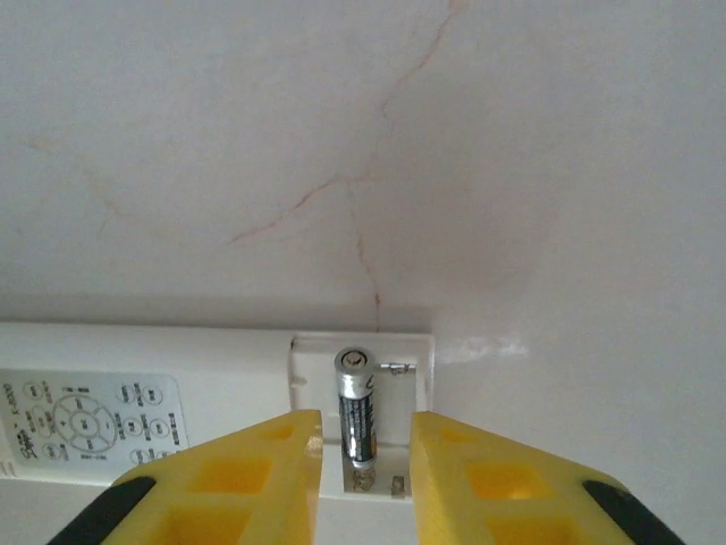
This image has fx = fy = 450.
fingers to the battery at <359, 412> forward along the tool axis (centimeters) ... 2
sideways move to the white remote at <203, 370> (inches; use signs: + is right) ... -2
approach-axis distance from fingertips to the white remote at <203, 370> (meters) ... 0.03
